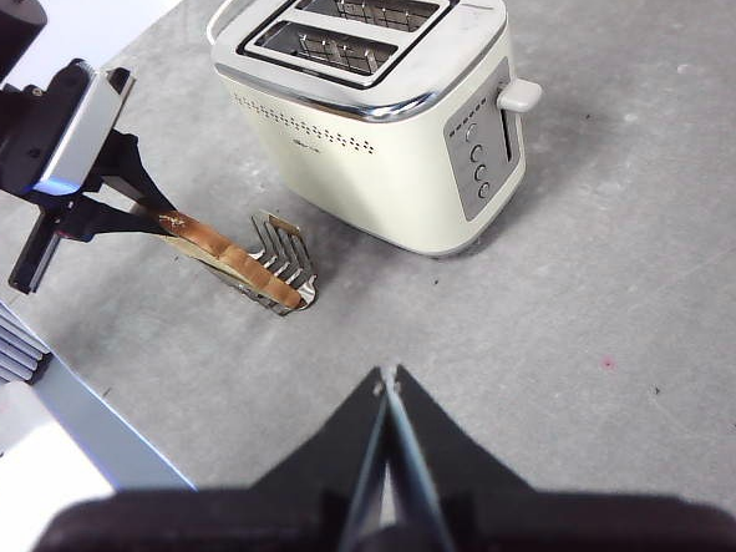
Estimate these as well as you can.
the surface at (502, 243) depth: 499 mm.
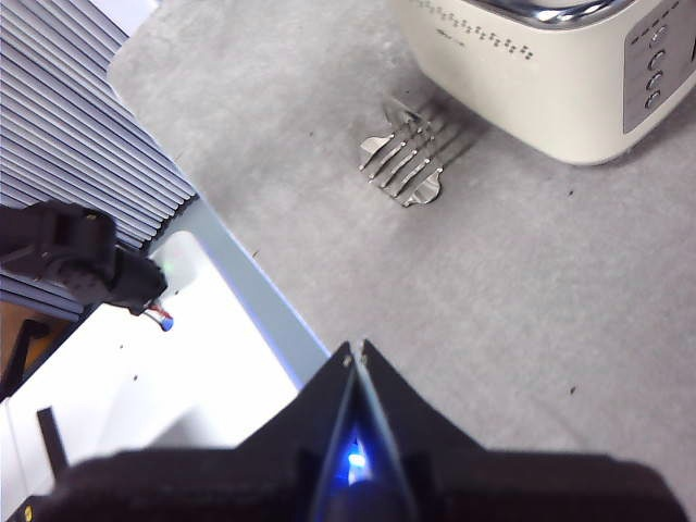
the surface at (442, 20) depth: 368 mm.
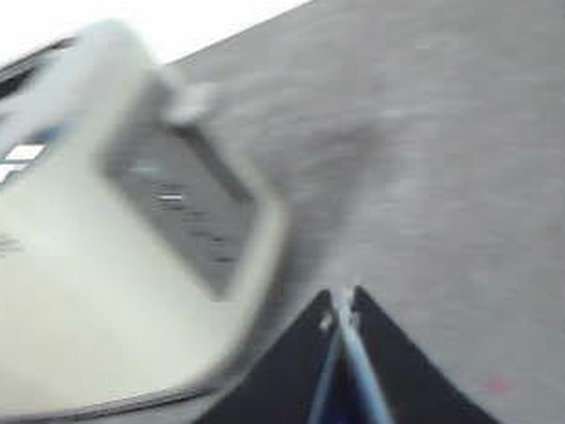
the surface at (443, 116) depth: 545 mm.
